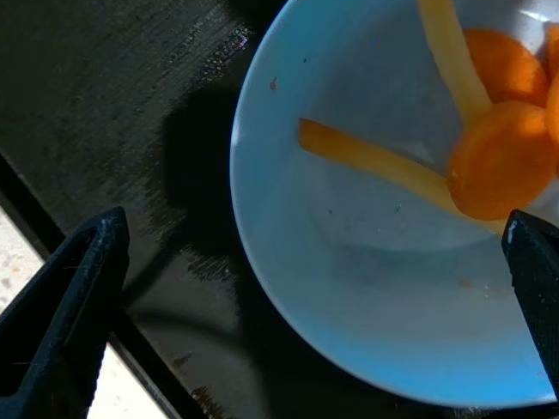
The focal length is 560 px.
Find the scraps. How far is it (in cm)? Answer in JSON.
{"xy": [510, 128], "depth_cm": 13.6}
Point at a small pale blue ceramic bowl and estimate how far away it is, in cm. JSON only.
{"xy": [408, 317], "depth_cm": 17.1}
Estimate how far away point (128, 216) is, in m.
0.19
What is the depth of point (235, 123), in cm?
12.8
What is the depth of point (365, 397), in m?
0.20
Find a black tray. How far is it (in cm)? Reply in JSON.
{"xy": [46, 84], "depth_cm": 17.6}
